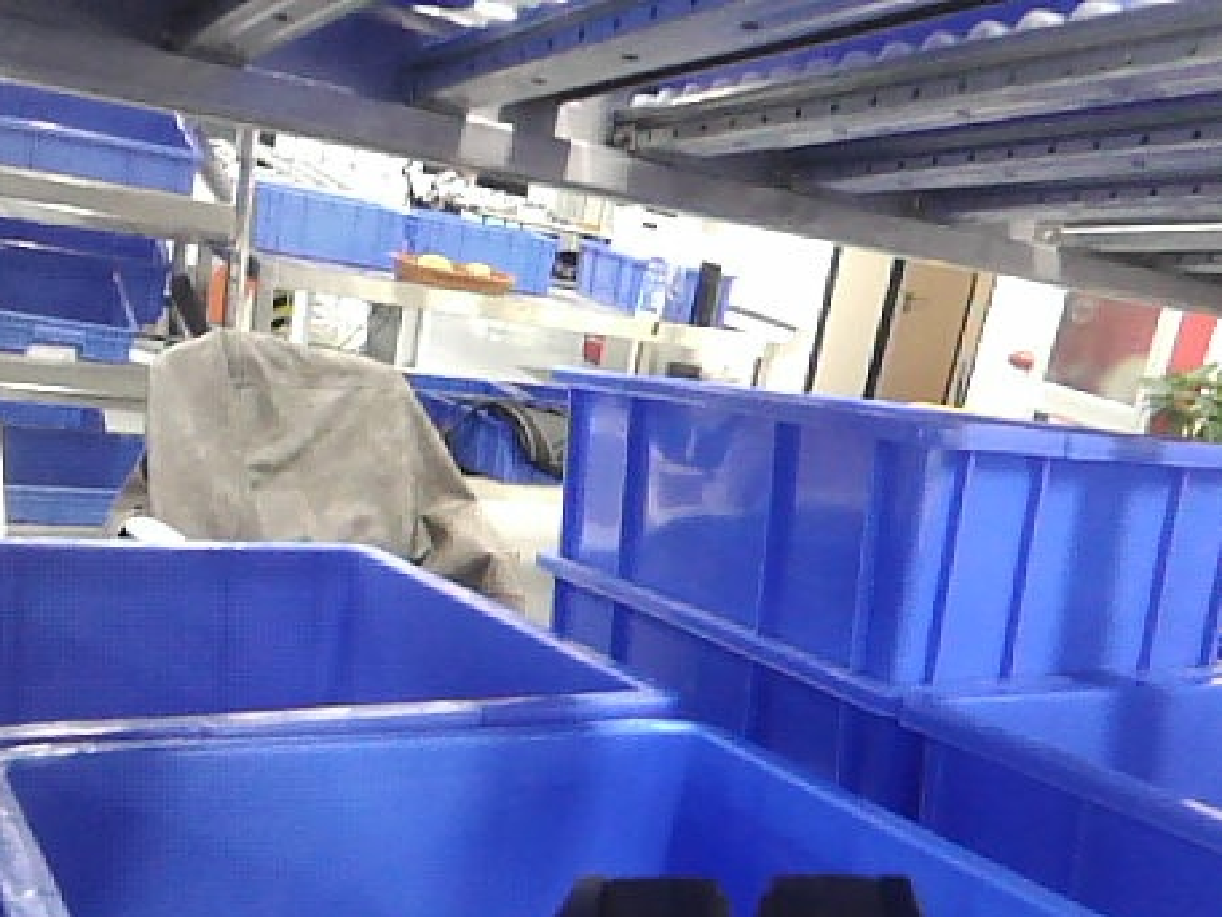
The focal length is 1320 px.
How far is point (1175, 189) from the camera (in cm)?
95.2
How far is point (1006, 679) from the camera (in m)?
0.83
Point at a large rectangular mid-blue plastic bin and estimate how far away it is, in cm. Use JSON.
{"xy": [901, 542], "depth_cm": 76.8}
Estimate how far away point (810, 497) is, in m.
0.84
